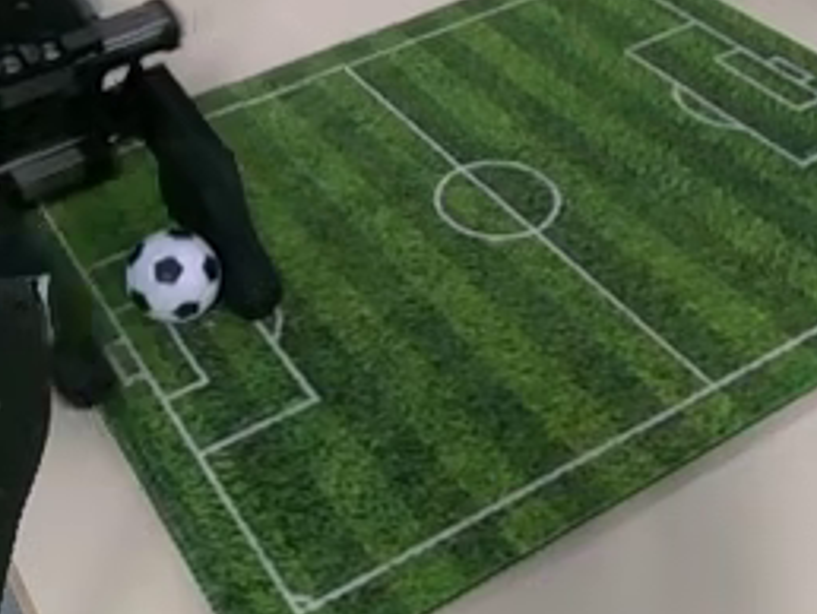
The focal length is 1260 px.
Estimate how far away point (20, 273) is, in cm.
31.1
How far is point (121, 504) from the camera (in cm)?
27.3
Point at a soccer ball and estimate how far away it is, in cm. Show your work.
Position in the image: (175, 273)
Edge pixels: (141, 244), (206, 309)
Apparent size = √((206 - 141)² + (309 - 244)²) = 92 px
True size ≈ 2.3 cm
Depth = focal length × true size / apparent size = 1260 × 2.3 / 92 = 31.5 cm
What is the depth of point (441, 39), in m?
0.418
